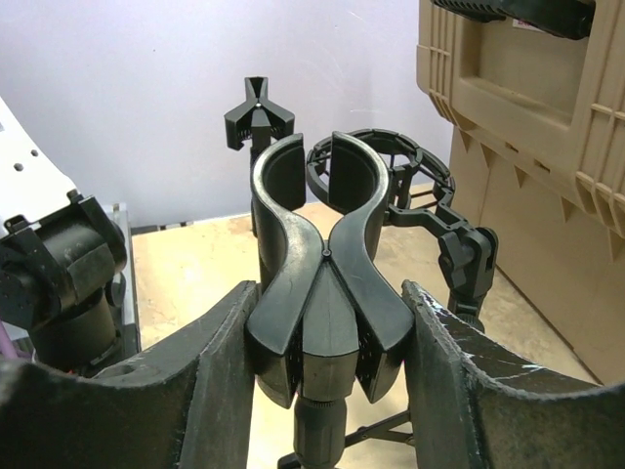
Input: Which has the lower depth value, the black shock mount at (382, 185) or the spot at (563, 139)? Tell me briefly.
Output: The black shock mount at (382, 185), by the look of it.
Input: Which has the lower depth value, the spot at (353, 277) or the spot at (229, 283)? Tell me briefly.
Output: The spot at (353, 277), by the look of it.
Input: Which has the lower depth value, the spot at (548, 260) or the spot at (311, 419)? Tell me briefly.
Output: The spot at (311, 419), by the look of it.
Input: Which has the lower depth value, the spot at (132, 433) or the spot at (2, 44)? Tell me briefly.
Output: The spot at (132, 433), by the look of it.
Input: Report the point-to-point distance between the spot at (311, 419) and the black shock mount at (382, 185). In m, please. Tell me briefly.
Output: Looks like 0.081 m.
